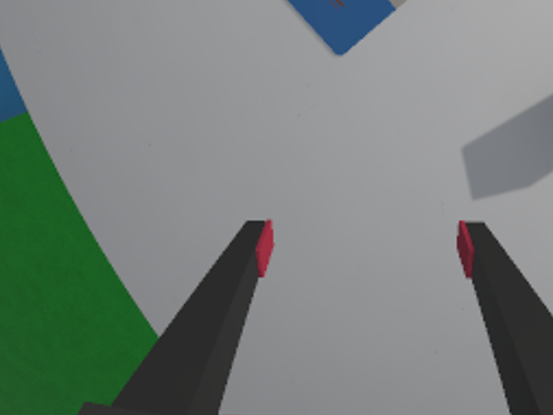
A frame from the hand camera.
Prompt: Say the depth of the point at (68, 322). Reply in plain English.
Response: Judging by eye, the point at (68, 322) is 1.47 metres from the camera.

Prompt: is the point at (442, 396) further away than 0.2 metres from cam
Answer yes or no.
Response: Yes

Prompt: Give me the direct distance from the point at (442, 396) to the point at (466, 348). Reply in plain English.
Response: The vector from the point at (442, 396) to the point at (466, 348) has a length of 0.04 metres.

